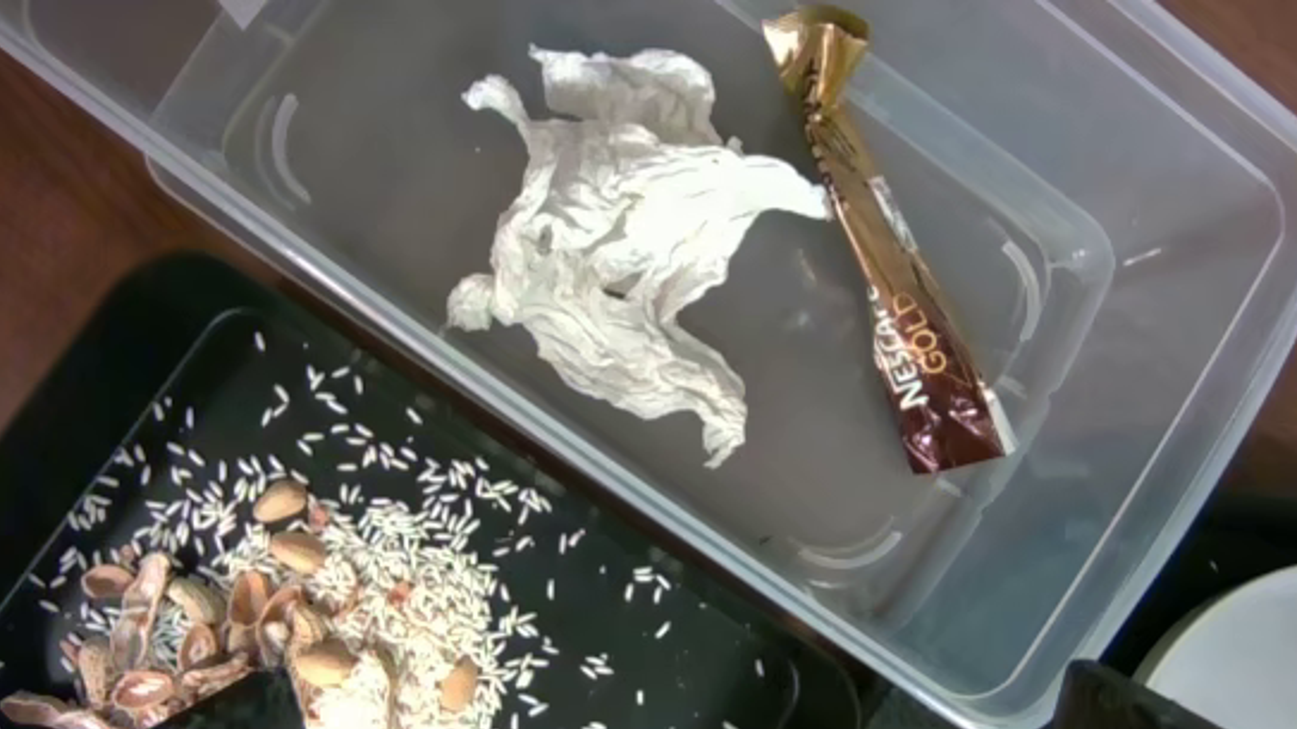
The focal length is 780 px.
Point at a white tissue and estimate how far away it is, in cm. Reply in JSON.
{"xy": [643, 199], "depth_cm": 24.3}
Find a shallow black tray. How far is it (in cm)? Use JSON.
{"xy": [166, 350], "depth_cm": 26.5}
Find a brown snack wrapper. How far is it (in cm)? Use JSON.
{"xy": [956, 433], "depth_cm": 27.1}
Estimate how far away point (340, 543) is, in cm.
26.8
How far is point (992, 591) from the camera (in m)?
0.241
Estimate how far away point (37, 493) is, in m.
0.254
